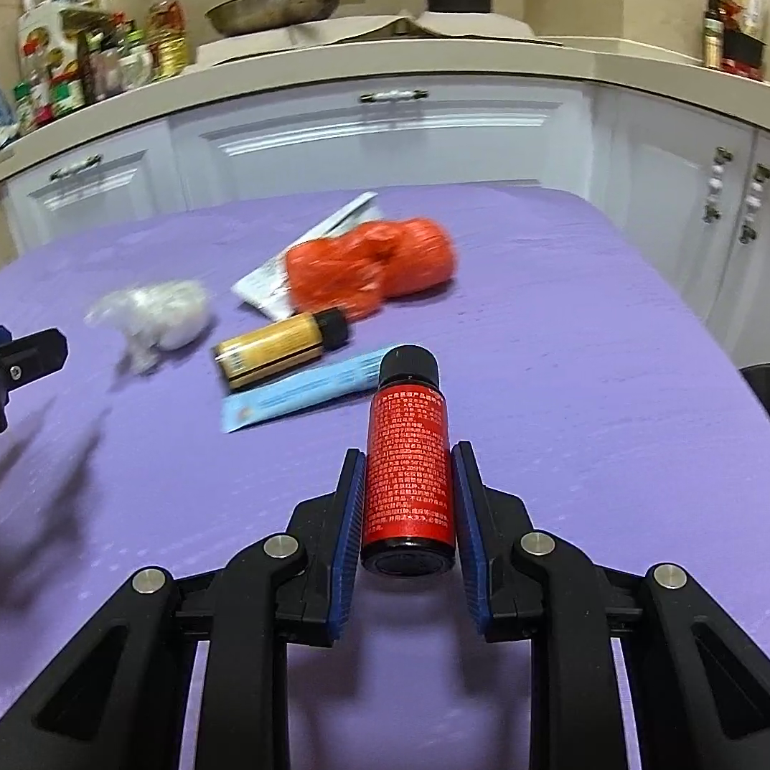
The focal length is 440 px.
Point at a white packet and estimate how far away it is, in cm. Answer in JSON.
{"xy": [163, 316], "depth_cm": 21.4}
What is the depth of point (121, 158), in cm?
61.2
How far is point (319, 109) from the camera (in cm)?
66.4
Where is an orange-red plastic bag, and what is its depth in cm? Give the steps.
Location: (363, 267)
Edges: (290, 294), (451, 242)
Apparent size = √((451 - 290)² + (294 - 242)²) = 169 px
True size ≈ 9.7 cm
Distance from the camera = focal length × true size / apparent size = 440 × 9.7 / 169 = 25.3 cm
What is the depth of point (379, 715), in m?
0.10
